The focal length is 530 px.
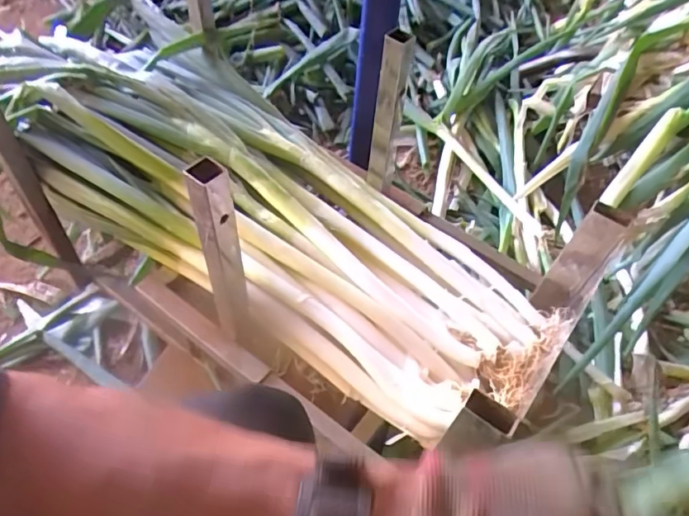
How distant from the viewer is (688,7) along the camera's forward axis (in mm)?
927

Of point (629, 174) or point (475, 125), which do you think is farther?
point (475, 125)

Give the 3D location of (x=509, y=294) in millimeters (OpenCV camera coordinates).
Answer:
(196, 43, 622)

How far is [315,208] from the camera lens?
63.9 cm

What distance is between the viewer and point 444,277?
0.610 metres

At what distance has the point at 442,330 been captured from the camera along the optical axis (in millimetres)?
557

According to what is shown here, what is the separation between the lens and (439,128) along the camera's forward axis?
49.27 inches

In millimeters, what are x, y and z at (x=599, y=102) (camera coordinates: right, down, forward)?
(444, -271, 918)

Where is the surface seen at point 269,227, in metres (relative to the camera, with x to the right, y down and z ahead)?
(-0.085, -0.035, 0.603)

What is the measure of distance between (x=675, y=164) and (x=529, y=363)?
0.515 m

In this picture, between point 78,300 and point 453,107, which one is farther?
point 453,107

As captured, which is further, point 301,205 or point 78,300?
point 78,300

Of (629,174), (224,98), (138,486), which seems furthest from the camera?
(629,174)

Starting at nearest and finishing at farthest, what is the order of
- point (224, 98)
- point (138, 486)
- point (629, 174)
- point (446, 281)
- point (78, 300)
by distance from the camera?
point (138, 486) → point (446, 281) → point (224, 98) → point (629, 174) → point (78, 300)

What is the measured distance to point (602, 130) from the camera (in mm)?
894

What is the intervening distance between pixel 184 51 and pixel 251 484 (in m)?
0.779

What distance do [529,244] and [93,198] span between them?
0.817 metres

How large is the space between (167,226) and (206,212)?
0.184 meters

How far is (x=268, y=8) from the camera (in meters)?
1.506

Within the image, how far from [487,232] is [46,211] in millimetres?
816

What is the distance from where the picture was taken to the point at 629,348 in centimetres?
93.1

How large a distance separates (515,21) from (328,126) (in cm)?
75.8

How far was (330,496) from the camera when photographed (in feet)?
0.811
